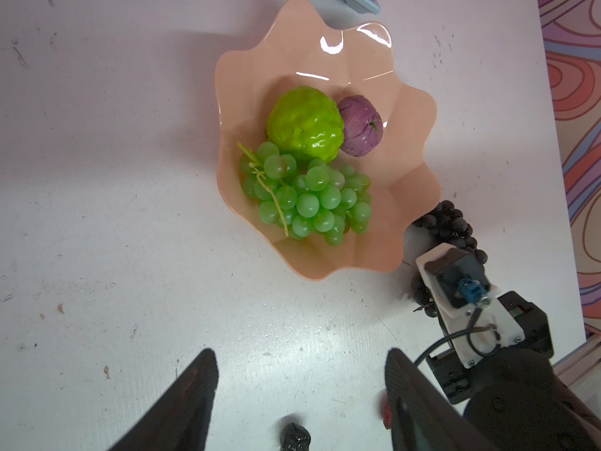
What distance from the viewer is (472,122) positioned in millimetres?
410

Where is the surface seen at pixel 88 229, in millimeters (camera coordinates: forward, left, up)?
(219, 185, -3)

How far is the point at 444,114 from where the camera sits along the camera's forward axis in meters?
0.386

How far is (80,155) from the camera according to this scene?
0.717 feet

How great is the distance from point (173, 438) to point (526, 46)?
2.356 feet

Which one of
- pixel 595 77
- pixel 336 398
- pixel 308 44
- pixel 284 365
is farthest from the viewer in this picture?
pixel 595 77

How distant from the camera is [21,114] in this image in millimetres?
205

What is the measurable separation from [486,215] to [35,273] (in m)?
0.567

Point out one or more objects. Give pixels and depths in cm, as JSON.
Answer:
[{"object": "bumpy lime-green ball", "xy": [305, 123], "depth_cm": 21.7}, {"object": "bumpy purple ball", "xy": [361, 126], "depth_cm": 25.9}, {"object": "peach-pink fruit bowl", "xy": [235, 77], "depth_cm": 21.4}]

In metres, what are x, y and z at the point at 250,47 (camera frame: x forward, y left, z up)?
(0.276, 0.056, 0.184)

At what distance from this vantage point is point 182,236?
24.7 cm

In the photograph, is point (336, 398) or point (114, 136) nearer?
point (114, 136)

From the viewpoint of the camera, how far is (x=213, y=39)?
26.2cm

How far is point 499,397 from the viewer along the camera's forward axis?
0.493ft

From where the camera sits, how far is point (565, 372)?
0.484 m

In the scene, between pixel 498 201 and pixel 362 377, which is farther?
pixel 498 201

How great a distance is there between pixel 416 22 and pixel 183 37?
1.083 ft

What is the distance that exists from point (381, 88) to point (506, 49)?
0.352m
